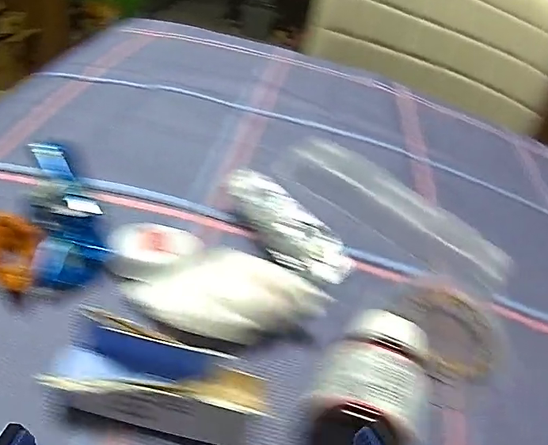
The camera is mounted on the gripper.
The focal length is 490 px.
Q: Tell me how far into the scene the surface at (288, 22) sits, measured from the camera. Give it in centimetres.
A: It's about 321.8 centimetres away.
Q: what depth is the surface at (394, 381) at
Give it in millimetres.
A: The camera is 172 millimetres from the surface at (394, 381).
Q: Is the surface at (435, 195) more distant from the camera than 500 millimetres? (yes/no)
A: no
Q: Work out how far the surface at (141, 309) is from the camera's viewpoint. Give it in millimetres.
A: Around 223 millimetres.
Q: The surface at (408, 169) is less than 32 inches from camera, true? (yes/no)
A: yes
